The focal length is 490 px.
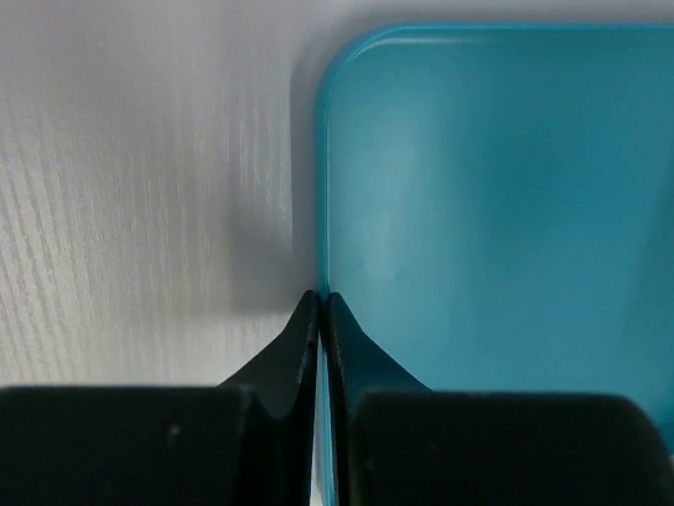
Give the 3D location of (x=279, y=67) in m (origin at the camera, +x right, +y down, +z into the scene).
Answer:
(-0.015, -0.047, 0.122)

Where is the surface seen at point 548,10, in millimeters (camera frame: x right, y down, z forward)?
(59, -68, 135)

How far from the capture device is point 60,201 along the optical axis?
0.121 m

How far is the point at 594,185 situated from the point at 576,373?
0.082 meters

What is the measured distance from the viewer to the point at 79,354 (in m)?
0.140

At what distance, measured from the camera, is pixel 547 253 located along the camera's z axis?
169 mm

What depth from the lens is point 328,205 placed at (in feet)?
0.461

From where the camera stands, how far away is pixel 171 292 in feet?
0.458

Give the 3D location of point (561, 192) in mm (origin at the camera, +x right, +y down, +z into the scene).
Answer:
(74, -20, 159)

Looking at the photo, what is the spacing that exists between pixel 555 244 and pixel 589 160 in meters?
0.030

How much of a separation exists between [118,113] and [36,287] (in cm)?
5.2

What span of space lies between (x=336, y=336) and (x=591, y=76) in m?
0.111

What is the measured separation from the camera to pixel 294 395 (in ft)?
0.247

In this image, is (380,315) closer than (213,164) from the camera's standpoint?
No

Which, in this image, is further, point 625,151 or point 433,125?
point 625,151

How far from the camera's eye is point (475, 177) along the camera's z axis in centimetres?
14.9

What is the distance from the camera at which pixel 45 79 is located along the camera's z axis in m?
0.109

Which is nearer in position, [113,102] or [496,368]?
[113,102]

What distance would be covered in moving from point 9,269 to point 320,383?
9.2 cm

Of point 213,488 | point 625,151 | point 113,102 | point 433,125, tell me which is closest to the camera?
point 213,488

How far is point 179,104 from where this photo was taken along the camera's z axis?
0.119 metres

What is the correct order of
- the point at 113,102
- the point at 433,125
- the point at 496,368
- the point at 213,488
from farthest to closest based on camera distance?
the point at 496,368 > the point at 433,125 > the point at 113,102 > the point at 213,488

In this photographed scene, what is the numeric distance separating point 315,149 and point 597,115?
0.296 feet
